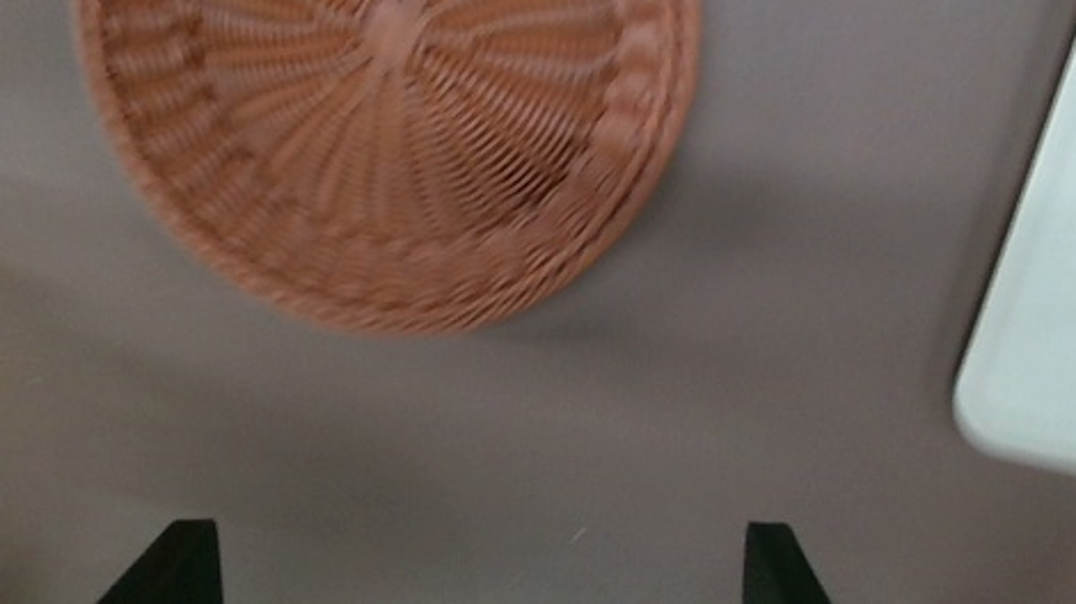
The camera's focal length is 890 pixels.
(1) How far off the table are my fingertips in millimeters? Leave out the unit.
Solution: 313
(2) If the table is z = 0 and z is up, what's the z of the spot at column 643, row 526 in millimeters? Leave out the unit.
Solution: 0
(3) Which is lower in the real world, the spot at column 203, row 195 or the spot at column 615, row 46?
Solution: spot at column 615, row 46
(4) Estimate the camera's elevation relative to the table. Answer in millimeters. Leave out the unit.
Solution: 452
